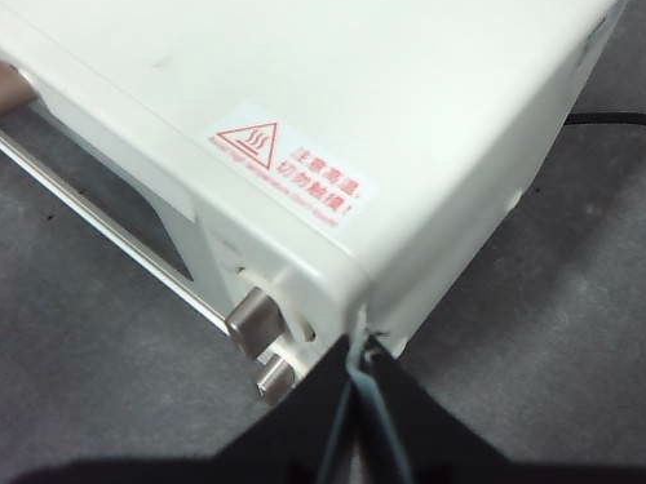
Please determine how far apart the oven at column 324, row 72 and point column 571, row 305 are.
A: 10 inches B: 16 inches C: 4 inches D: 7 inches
A: 10 inches

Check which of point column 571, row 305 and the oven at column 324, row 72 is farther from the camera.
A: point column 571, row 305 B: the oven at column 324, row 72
A: point column 571, row 305

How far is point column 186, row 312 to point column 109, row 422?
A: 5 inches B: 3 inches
B: 3 inches

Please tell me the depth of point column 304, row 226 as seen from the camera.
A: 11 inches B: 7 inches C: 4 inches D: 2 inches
B: 7 inches

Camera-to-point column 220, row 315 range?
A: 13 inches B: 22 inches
A: 13 inches

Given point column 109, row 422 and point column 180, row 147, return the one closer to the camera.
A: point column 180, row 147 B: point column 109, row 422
A: point column 180, row 147

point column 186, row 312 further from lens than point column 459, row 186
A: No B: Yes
B: Yes

